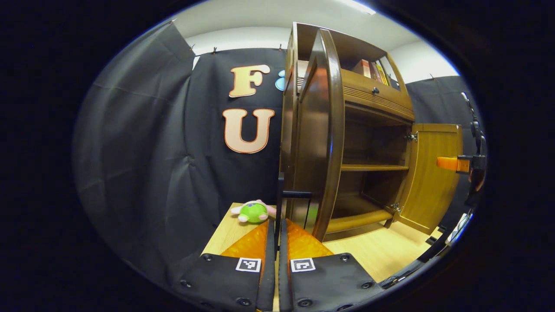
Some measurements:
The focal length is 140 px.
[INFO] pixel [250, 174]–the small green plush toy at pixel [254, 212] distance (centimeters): 32.0
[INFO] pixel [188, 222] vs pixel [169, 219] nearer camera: pixel [169, 219]
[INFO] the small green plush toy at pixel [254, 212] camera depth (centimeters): 59.6
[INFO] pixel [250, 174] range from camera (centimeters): 85.9
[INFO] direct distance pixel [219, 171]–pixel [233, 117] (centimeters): 40.3
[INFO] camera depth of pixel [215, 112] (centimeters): 81.1
